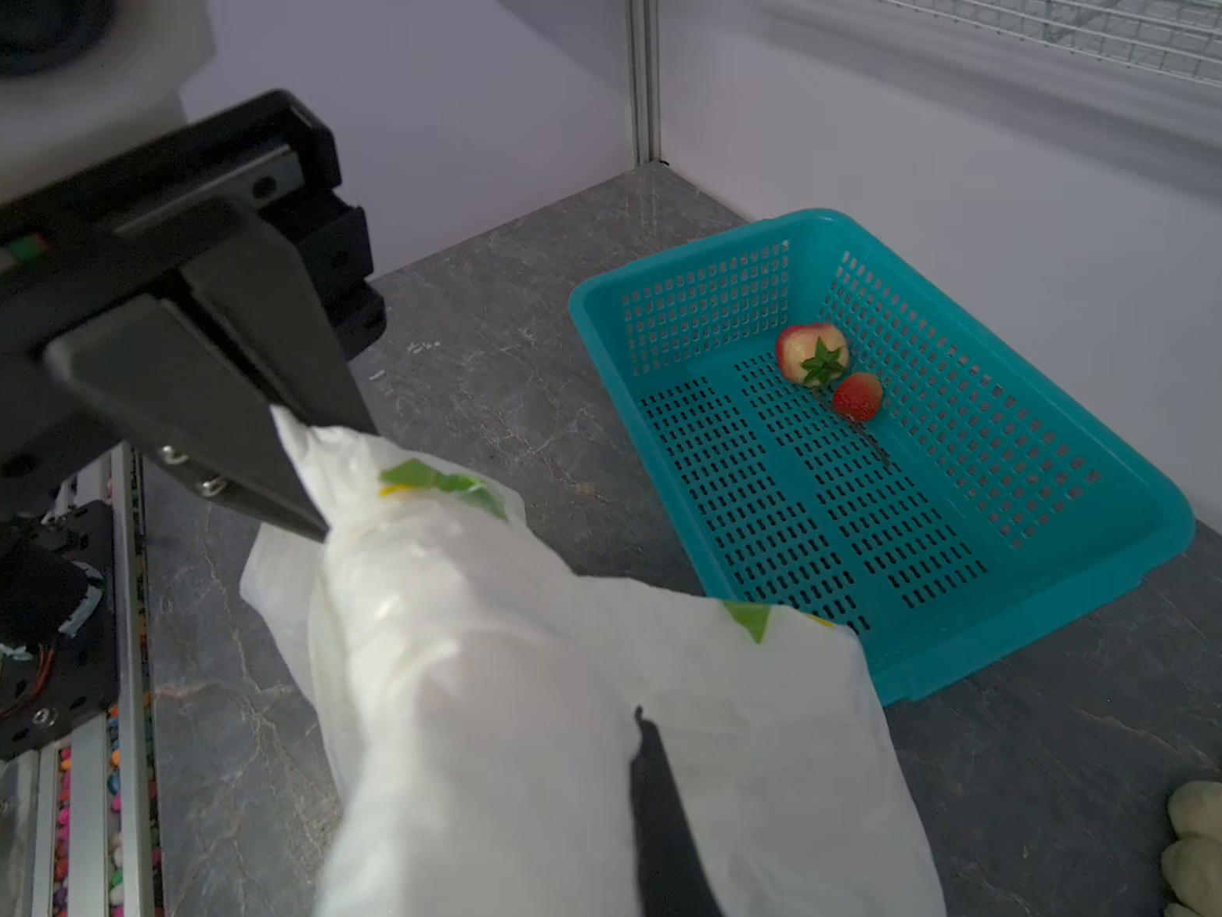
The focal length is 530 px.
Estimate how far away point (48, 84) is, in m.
0.067
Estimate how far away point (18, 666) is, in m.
0.391
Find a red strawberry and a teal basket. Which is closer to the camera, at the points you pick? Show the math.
Red strawberry: at (859, 393), depth ~ 44.3 cm
Teal basket: at (953, 536), depth ~ 39.5 cm
Compare the depths: 39.5 < 44.3
Closer: teal basket
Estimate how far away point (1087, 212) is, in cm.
39.4
